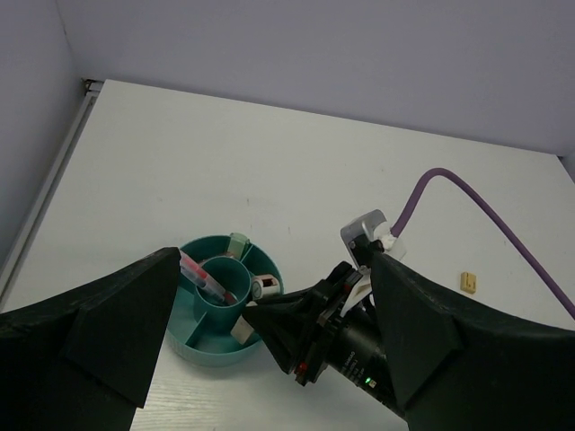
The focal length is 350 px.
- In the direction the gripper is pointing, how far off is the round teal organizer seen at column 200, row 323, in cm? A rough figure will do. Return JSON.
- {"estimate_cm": 8}
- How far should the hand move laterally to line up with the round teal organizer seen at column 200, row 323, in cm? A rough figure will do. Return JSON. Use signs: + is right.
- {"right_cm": -9}
